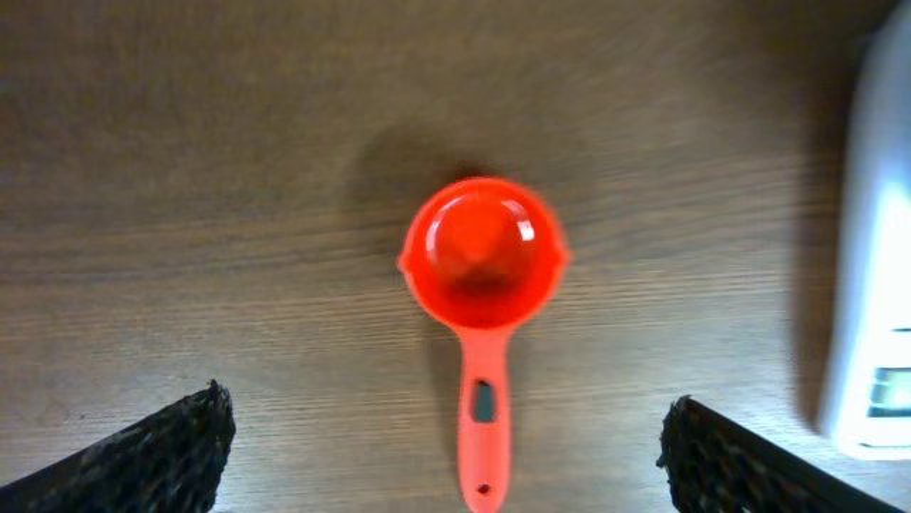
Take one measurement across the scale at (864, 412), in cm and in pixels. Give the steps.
Physical span ≈ 17.4 cm
Edge pixels: (865, 59), (865, 458)
Apparent span = 458 − 59 = 399 px
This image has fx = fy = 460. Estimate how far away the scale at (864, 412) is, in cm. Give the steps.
Depth = focal length × physical span ÷ apparent span = 460 × 17.4 ÷ 399 = 20.1 cm
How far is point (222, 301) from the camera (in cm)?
20.0
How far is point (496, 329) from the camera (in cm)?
18.0
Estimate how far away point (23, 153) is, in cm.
19.1
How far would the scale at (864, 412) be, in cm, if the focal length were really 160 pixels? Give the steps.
Depth = focal length × physical span ÷ apparent span = 160 × 17.4 ÷ 399 = 7.0 cm
